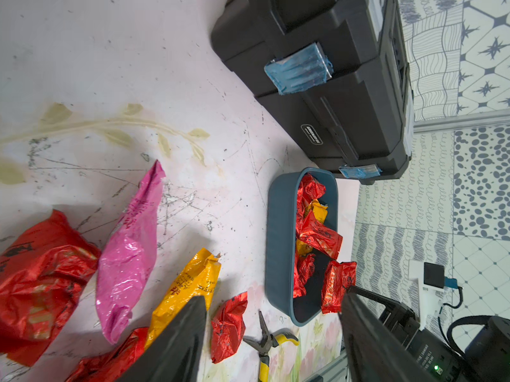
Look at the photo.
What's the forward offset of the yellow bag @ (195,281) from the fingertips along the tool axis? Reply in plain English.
10.1cm or so.
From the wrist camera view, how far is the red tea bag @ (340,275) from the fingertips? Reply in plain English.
Looks like 32.9cm.
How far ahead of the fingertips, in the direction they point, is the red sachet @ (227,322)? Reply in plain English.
Roughly 10.0cm.
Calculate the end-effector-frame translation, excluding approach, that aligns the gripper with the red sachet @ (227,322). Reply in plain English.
Translate 5.6cm left and 16.9cm down.
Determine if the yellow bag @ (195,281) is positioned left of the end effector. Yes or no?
yes
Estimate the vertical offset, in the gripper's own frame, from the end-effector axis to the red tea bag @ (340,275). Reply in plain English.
Move the gripper 21.9cm down.
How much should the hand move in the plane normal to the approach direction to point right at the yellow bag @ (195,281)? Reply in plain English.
It's 8.4cm left and 10.3cm down in the gripper's frame.
